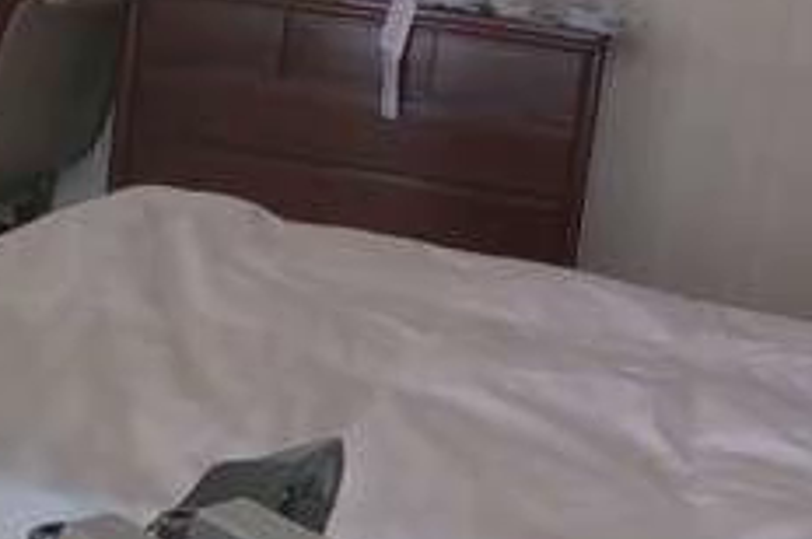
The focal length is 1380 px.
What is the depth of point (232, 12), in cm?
328.3
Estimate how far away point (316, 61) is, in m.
3.291
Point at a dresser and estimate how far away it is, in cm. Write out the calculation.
Location: (250, 82)
Edges: (122, 78), (589, 150)
Apparent size = sqrt((589 - 122)^2 + (150 - 78)^2) = 473 px
Real size ≈ 114.5 cm
Depth = focal length * real size / apparent size = 1380 * 114.5 / 473 = 334.1 cm
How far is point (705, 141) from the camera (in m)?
3.775
